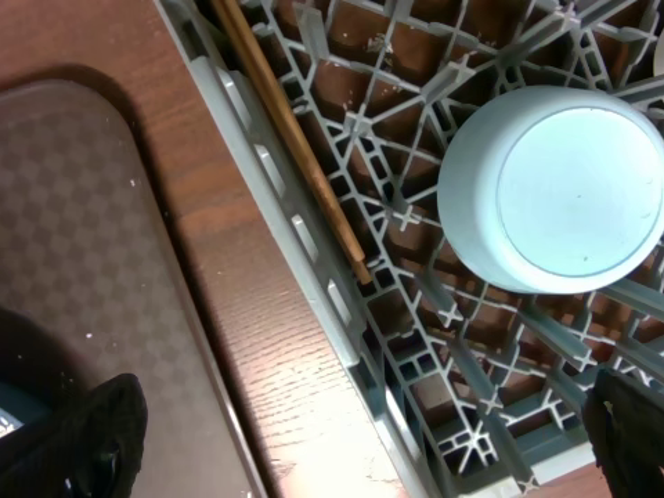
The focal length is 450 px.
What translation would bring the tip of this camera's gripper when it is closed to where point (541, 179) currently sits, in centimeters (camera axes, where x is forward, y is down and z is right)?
(11.1, -6.7, 9.3)

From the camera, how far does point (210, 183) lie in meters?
0.31

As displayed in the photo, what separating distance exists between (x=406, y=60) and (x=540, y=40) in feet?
0.27

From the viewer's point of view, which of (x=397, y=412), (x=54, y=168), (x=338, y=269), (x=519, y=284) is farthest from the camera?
(x=54, y=168)

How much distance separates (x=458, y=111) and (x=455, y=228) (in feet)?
0.30

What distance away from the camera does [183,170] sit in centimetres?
30.9

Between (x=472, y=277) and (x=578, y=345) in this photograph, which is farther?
(x=472, y=277)

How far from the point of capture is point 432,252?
302mm

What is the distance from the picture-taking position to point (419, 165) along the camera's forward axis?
0.29m

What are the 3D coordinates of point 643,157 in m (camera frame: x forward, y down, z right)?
(0.201, -0.043, 0.147)

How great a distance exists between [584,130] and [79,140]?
0.30 meters

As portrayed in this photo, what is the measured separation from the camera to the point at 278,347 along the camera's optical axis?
327mm

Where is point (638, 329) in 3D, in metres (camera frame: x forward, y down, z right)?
(0.310, 0.059, 0.222)

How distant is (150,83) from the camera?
301mm

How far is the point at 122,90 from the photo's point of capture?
0.30m

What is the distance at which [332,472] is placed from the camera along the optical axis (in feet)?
1.12

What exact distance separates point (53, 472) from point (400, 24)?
0.959ft

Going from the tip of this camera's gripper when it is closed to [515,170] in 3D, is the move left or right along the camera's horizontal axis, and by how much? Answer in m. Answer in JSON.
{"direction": "right", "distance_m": 0.081}

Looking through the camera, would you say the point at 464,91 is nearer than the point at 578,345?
No

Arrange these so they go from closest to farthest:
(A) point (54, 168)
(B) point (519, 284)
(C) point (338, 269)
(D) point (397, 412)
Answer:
(B) point (519, 284)
(D) point (397, 412)
(C) point (338, 269)
(A) point (54, 168)

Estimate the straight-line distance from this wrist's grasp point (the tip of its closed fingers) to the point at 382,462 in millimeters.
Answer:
278

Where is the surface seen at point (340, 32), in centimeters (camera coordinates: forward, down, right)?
(28.8, -14.0, 0.6)

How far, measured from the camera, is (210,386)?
33.2 centimetres

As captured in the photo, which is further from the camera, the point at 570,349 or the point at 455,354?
the point at 455,354

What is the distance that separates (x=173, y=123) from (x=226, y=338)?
152mm

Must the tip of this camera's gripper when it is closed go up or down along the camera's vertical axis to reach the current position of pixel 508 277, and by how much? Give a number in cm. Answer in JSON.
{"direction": "up", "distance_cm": 2.0}

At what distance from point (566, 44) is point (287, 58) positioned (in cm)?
17.6
